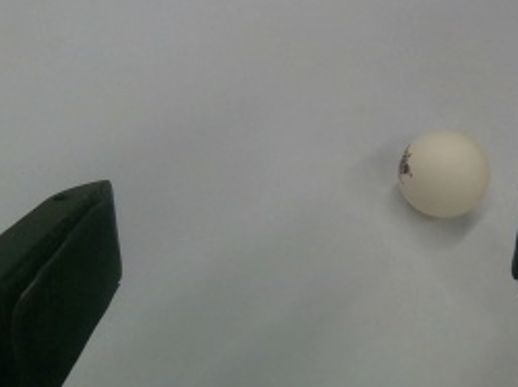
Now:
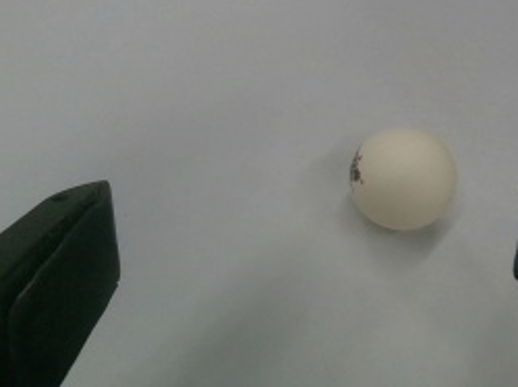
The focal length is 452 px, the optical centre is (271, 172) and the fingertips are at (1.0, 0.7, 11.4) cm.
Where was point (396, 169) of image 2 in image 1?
[439, 165]
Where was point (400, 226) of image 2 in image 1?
[441, 214]
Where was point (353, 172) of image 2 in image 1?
[402, 167]
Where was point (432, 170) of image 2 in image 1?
[468, 168]
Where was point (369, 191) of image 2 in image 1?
[416, 183]
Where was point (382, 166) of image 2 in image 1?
[428, 162]
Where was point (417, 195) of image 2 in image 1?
[455, 188]
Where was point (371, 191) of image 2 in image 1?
[418, 183]
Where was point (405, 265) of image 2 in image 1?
[441, 249]
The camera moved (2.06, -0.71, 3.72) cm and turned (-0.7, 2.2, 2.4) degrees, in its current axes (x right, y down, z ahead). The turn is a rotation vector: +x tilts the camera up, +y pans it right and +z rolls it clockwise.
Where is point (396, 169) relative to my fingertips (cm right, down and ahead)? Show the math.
Match in image 1: (439, 165)
Lens distortion: small
Without the rotation = (439, 165) rotated by (0.7, -2.2, -2.4) degrees = (419, 153)
Disparity in x = 419 - 396 = 23 px
Pixels from centre = 419 - 271 = 148 px
Depth = (focal length * move right - pixels from centre * move ahead) / disparity = (452 * 2.06 - 148 * 3.72) / 23 = (931.12 - 550.56) / 23 = 380.56 / 23 = 16.5 cm
Right of the camera = (x - centre x) * depth / focal length = (396 - 271) * 16.5 / 452 = 4.6 cm
Down from the camera = (y - centre y) * depth / focal length = (169 - 172) * 16.5 / 452 = -0.1 cm
Offset = (right, down, depth) - fingertips = (4.6, -0.1, 16.5) - (1.0, 0.7, 11.4) = (3.6, -0.8, 5.1) cm
If I closed now, would that point be between the fingertips? no
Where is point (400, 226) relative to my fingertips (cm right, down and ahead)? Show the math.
Match in image 1: (441, 214)
Lens distortion: small
Without the rotation = (441, 214) rotated by (0.7, -2.2, -2.4) degrees = (423, 201)
Disparity in y = 201 - 226 = -25 px
Pixels from centre = 201 - 172 = 29 px
Depth = (focal length * move down - pixels from centre * move ahead) / disparity = (452 * (-0.71) - 29 * 3.72) / (-25) = (-320.92 - 107.88) / (-25) = -428.8 / (-25) = 17.2 cm
Right of the camera = (x - centre x) * depth / focal length = (400 - 271) * 17.2 / 452 = 4.9 cm
Down from the camera = (y - centre y) * depth / focal length = (226 - 172) * 17.2 / 452 = 2.1 cm
Offset = (right, down, depth) - fingertips = (4.9, 2.1, 17.2) - (1.0, 0.7, 11.4) = (3.9, 1.4, 5.8) cm
If I closed now, would that point be between the fingertips? no
